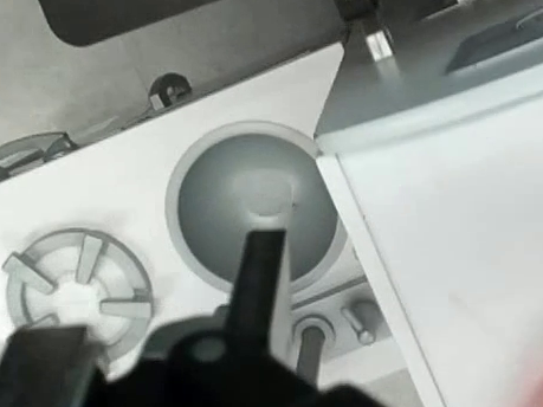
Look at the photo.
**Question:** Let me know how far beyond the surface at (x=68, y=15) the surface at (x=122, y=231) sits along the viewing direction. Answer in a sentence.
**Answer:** The additional distance from the camera to the surface at (x=122, y=231), beyond the surface at (x=68, y=15), is 319 millimetres.

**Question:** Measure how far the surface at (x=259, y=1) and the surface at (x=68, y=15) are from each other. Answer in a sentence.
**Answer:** The distance separating the surface at (x=259, y=1) and the surface at (x=68, y=15) is roughly 718 millimetres.

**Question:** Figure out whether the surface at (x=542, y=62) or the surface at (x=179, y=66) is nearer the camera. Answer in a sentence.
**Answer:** Of the two, the surface at (x=179, y=66) and the surface at (x=542, y=62), the one nearest the camera is the surface at (x=542, y=62).

